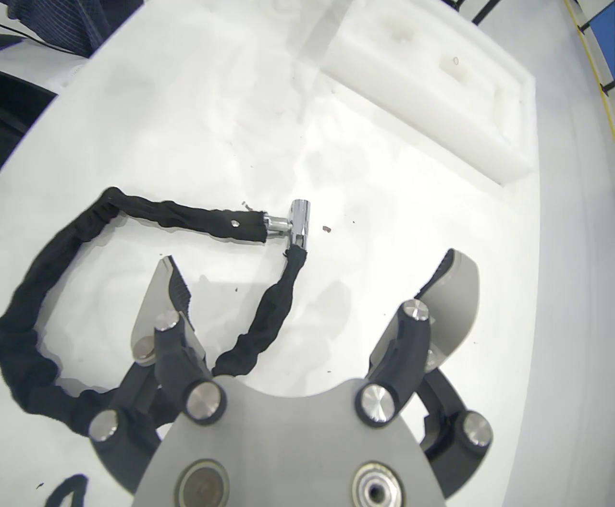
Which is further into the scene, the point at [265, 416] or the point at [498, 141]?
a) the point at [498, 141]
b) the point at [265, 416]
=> a) the point at [498, 141]
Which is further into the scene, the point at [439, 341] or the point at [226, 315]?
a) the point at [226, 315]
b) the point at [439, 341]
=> a) the point at [226, 315]
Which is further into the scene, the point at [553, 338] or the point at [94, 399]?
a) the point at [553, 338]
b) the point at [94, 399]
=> a) the point at [553, 338]
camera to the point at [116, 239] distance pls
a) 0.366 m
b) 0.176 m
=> b) 0.176 m
